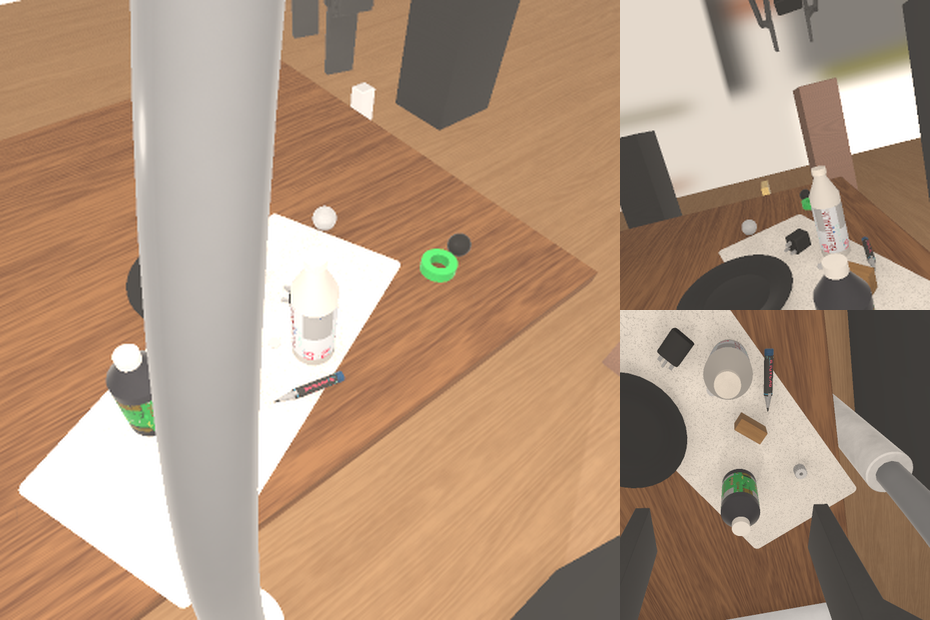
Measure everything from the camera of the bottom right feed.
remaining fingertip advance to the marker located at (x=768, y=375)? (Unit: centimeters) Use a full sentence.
For the fingertips to be even with the marker located at (x=768, y=375), the arm must advance 41.6 cm.
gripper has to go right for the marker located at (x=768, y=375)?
yes
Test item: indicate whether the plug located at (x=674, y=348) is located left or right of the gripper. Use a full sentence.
In the photo, the plug located at (x=674, y=348) is found to the left of the gripper.
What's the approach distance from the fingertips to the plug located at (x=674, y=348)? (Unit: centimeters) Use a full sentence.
Only counting the approach direction, the plug located at (x=674, y=348) is forward of the fingertip plane by 39.5 cm.
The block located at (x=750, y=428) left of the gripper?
no
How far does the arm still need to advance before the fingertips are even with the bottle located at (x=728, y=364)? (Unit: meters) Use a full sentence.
To be level with the bottle located at (x=728, y=364), the gripper must still advance 0.272 m.
